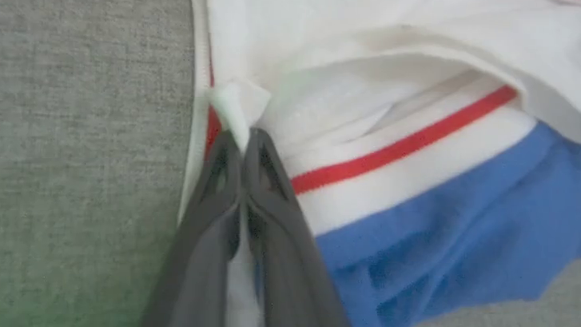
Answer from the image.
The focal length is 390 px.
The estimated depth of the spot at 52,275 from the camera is three inches.
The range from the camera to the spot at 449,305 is five inches.
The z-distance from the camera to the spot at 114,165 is three inches.
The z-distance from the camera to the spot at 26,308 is three inches.
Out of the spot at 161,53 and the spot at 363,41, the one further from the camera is the spot at 363,41.
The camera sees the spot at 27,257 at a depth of three inches.
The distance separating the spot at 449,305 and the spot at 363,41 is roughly three inches.
